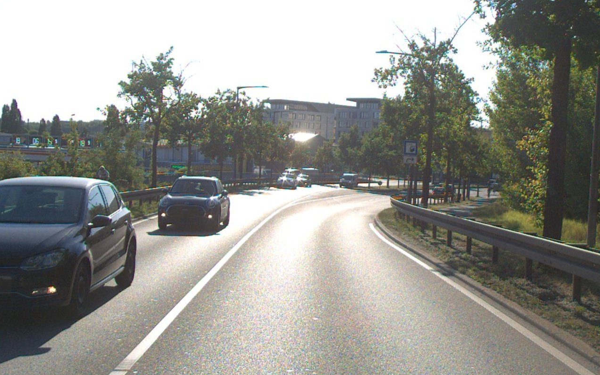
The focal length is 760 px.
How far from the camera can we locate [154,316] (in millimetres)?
8432

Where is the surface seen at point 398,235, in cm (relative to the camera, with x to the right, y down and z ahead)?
(260, 120, 1993)

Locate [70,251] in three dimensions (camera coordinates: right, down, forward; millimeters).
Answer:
(-2613, 691, 8859)

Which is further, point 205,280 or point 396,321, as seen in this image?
point 205,280

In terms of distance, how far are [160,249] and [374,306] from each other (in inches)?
295

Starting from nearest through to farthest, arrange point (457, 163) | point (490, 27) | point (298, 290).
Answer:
point (298, 290)
point (490, 27)
point (457, 163)

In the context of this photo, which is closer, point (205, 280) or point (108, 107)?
point (205, 280)

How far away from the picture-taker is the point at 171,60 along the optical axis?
120 ft

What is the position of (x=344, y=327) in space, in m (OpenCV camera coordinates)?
(0.46, 1.38, 7.91)

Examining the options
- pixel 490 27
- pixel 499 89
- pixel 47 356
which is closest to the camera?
pixel 47 356

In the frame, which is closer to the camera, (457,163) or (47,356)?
(47,356)

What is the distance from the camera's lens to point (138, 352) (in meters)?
6.76

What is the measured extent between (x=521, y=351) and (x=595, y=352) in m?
0.64

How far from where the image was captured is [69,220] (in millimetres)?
9291

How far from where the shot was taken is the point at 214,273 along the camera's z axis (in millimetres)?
12128

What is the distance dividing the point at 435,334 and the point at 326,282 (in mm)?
3812

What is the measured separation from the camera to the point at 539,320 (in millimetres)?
8143

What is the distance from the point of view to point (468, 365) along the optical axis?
636 cm

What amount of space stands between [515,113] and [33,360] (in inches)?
1158

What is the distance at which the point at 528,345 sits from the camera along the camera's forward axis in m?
7.08

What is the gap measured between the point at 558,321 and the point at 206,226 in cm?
1571

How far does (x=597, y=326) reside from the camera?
297 inches

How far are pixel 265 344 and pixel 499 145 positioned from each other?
33256mm
